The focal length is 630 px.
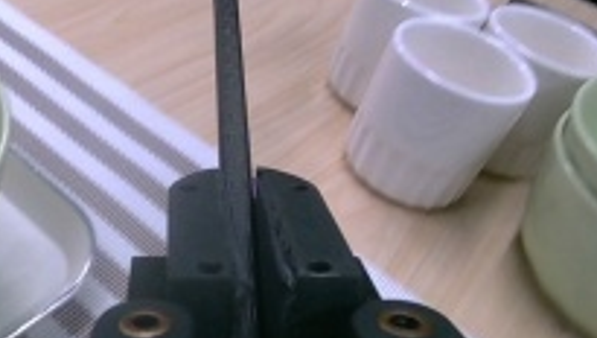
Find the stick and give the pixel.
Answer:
(228,83)

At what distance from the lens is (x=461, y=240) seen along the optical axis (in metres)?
0.308

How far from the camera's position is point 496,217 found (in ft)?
1.081

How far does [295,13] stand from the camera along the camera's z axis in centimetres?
42.6

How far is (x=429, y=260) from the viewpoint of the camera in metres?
0.290

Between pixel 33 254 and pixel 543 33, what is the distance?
0.278m

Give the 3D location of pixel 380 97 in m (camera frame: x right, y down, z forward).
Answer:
(0.035, -0.031, 0.292)

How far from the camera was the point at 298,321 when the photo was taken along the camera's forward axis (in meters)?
0.078

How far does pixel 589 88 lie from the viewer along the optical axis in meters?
0.281

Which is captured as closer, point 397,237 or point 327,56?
point 397,237

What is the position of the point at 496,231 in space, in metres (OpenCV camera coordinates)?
(0.092, 0.030, 0.322)

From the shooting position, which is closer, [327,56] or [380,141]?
[380,141]

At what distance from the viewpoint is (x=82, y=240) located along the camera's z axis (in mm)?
216

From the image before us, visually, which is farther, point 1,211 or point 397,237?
point 397,237

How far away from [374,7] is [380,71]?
0.048 meters

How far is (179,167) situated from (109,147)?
33 mm

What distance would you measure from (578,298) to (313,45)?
210 millimetres

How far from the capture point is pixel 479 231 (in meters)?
0.317
